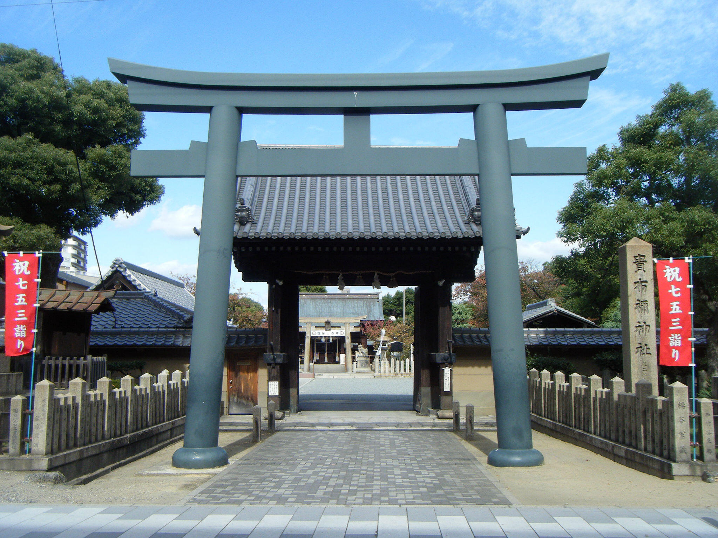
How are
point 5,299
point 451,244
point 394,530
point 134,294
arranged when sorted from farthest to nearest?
point 134,294
point 451,244
point 5,299
point 394,530

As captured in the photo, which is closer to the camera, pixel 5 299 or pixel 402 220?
pixel 5 299

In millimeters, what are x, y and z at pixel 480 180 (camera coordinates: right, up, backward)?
(1870, 1364, -8352)

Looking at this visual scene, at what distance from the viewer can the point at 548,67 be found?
329 inches

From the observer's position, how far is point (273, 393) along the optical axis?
13328 millimetres

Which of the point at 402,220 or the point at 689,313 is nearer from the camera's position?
the point at 689,313

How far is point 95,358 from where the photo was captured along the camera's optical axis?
1298cm

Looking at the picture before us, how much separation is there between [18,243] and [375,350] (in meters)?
34.9

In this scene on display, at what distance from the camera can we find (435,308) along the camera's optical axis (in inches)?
585

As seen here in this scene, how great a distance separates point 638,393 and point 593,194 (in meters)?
8.50

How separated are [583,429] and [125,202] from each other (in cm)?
1435

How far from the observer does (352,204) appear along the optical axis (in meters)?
15.3

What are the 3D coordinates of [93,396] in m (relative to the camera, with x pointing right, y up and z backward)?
(-4.08, -1.96, -8.35)

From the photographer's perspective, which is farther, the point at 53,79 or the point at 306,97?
the point at 53,79

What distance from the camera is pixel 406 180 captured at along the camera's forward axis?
16641 millimetres

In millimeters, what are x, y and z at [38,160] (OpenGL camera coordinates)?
(-8219, 2782, -13945)

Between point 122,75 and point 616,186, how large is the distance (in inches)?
497

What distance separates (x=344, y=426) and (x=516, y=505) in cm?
705

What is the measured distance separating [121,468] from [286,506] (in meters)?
4.26

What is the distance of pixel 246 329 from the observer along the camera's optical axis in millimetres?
15695

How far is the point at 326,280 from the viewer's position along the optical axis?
15.5 meters

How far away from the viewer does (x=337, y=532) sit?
16.4 feet

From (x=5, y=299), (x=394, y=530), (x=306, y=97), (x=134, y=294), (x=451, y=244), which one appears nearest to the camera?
(x=394, y=530)
